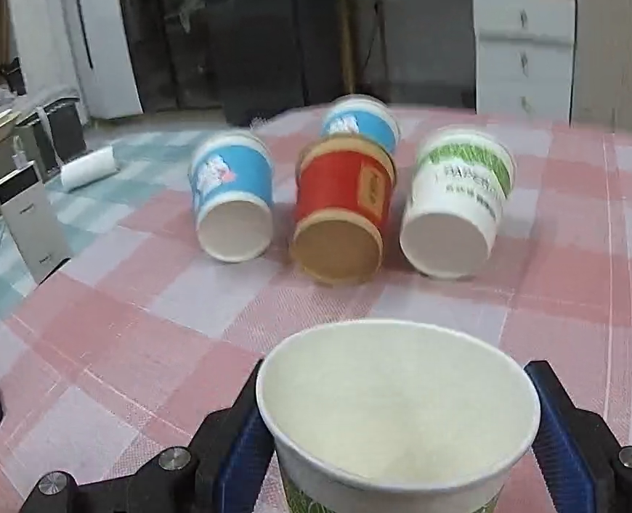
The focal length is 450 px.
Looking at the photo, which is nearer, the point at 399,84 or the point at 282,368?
the point at 282,368

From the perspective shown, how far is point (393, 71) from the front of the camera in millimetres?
2091

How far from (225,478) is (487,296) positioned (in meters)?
0.212

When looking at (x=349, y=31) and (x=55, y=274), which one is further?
(x=349, y=31)

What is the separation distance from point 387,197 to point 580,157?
0.781 ft

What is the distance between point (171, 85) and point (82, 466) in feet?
8.448

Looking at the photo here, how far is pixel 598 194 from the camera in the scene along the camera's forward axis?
12.57 inches

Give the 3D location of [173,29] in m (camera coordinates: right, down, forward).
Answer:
(-0.841, -1.236, 2.161)

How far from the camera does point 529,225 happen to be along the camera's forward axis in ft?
0.982

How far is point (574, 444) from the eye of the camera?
0.071 meters

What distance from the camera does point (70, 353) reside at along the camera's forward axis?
0.274 meters

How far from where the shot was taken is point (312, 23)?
5.710ft

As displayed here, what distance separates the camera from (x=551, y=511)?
0.138 m

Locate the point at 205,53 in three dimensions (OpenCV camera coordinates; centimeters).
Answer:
(-62.4, -106.6, 215.9)

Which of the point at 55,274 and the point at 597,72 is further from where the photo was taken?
the point at 597,72

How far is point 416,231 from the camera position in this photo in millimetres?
253

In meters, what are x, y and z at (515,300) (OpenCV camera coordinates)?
(0.115, 0.026, 0.240)

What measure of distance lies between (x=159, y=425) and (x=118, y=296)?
0.137m

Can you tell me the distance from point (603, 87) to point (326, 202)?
143.0 centimetres

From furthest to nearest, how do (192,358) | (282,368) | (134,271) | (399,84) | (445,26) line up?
(399,84), (445,26), (134,271), (192,358), (282,368)

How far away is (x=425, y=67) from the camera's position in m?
1.997

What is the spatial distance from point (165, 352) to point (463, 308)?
18.1 centimetres

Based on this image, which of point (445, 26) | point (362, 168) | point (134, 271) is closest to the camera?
point (362, 168)
